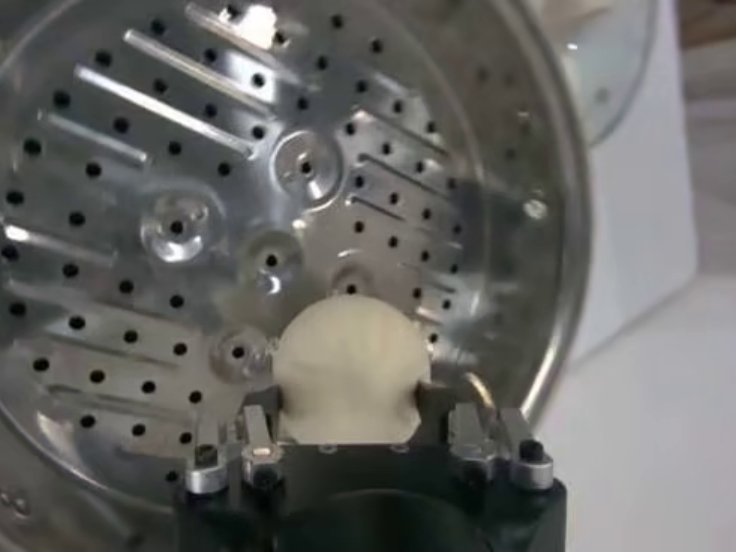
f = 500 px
What's the camera depth reading for the spot at pixel (65, 402)?
A) 9.7 centimetres
B) 2.0 centimetres
C) 21.3 centimetres
D) 4.4 centimetres
C
At what distance from the camera does the spot at pixel (306, 335) appear?
A) 23.3 centimetres
B) 45.8 centimetres
A
How much more remote from the camera is the spot at pixel (624, 434) than the spot at pixel (344, 527)?
A) 37.7 centimetres
B) 75.6 centimetres
A
If I'm looking through this camera, how far away is the spot at pixel (658, 323)?
A) 24.5 centimetres
B) 39.6 centimetres
C) 64.1 centimetres
C
